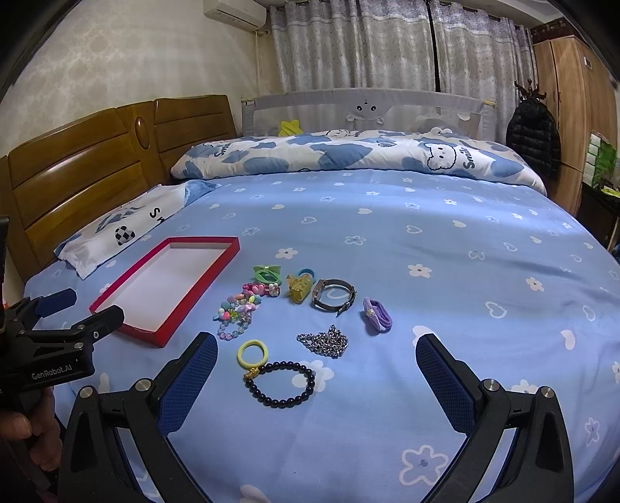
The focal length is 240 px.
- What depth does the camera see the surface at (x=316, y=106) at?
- Around 56.5 inches
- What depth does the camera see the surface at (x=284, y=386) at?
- Around 8.7 inches
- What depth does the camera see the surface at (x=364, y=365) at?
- Around 9.3 inches
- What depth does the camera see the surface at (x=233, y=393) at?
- Around 8.4 inches
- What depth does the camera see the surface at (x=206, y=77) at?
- Around 48.6 inches
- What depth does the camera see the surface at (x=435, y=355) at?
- Around 3.4 inches
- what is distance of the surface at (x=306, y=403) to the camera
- Around 8.0 inches
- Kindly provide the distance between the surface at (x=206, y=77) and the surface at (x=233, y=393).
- Around 78.6 inches
